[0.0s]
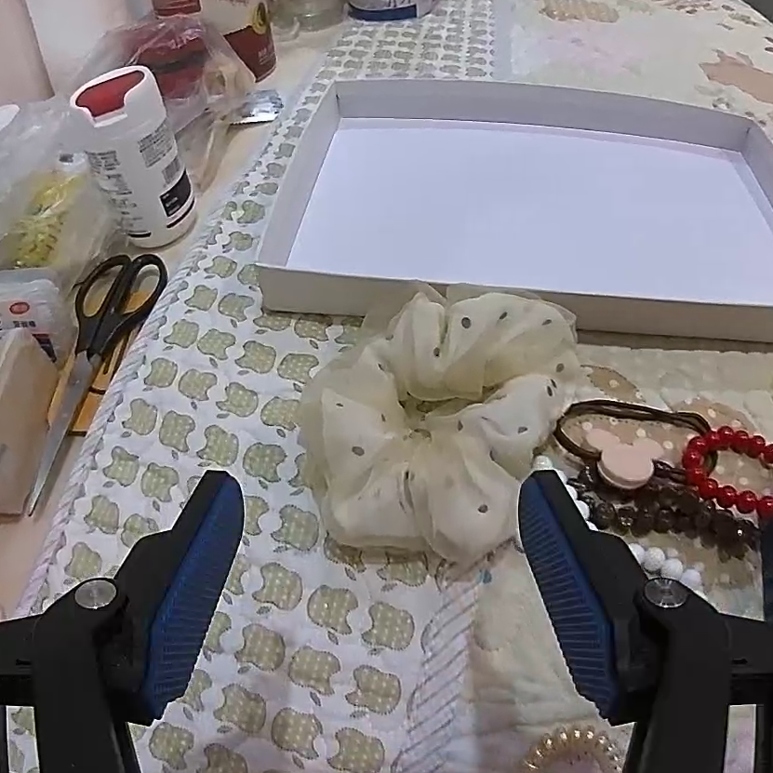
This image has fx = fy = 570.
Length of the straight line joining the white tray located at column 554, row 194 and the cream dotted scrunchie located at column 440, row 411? 18.5 cm
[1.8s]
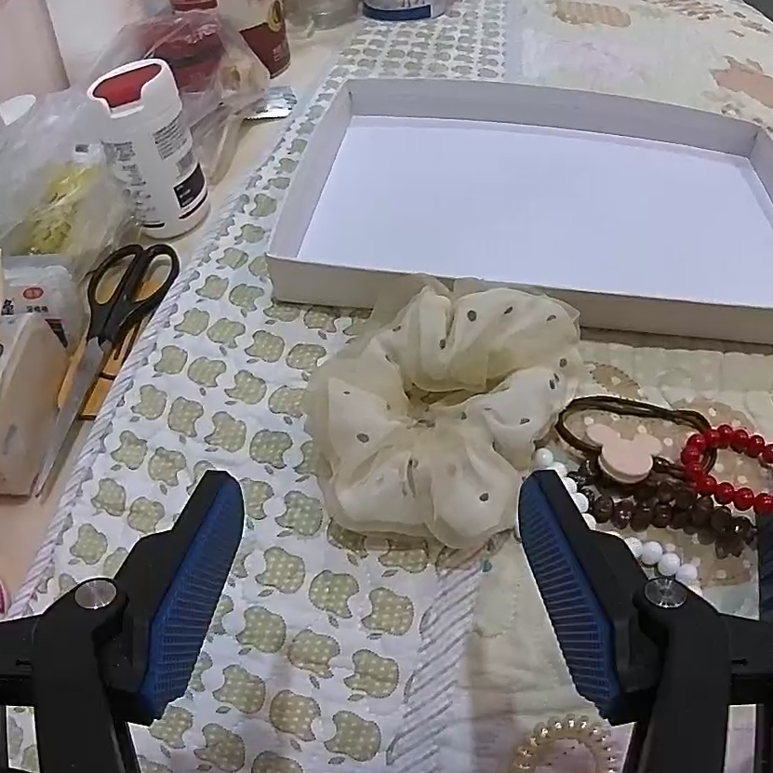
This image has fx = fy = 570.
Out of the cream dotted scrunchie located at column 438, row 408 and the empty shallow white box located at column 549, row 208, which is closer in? The cream dotted scrunchie
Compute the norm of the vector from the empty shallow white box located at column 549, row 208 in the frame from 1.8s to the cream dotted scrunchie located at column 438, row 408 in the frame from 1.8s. 17.9 cm
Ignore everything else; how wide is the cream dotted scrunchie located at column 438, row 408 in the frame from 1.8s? 9.8 cm
